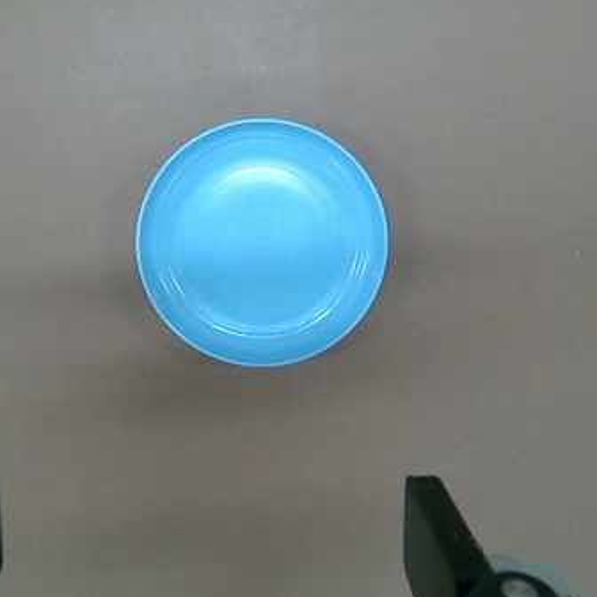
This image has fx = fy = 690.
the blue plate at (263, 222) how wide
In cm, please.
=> 19.8
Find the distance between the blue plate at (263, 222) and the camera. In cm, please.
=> 56.0
